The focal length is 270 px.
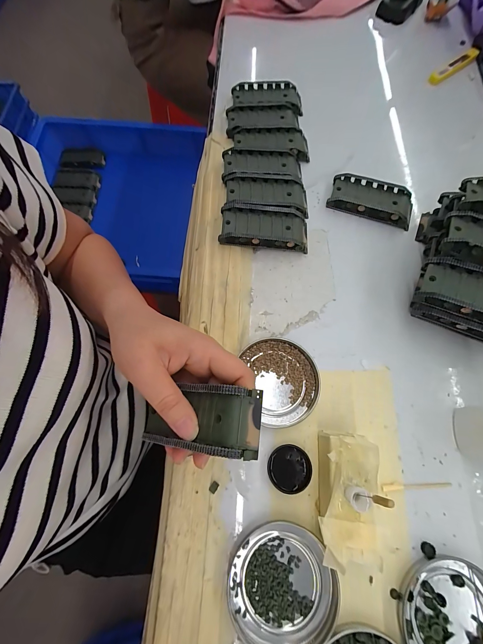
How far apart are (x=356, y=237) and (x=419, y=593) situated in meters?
0.32

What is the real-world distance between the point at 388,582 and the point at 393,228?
332mm

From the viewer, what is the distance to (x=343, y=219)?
32.1cm

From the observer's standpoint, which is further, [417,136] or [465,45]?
[417,136]

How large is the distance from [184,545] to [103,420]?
13.4 centimetres

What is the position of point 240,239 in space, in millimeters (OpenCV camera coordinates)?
(-1, -87, 283)

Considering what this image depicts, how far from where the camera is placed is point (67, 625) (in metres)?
0.63

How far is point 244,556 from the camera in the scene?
20.7 cm

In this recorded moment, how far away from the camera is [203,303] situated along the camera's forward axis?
0.27m

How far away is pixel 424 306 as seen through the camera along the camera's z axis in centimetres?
24.0

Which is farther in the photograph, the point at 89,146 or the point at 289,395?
the point at 89,146

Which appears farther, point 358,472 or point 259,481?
point 259,481

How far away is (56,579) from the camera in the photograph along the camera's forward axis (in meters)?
0.71

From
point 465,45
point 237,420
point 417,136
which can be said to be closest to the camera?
point 237,420

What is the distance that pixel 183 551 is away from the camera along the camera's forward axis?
20.7cm

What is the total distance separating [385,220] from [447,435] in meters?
0.23

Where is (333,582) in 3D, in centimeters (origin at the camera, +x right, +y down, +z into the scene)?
(6.9, 19.6, 20.1)

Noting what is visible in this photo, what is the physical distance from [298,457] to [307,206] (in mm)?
272

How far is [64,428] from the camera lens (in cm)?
20.6

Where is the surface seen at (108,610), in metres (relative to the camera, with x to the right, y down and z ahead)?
(-0.350, 0.757, 0.703)

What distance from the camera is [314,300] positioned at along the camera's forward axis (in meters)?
0.28

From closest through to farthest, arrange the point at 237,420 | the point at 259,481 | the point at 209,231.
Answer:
the point at 237,420, the point at 259,481, the point at 209,231

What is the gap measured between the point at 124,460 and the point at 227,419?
0.18 m
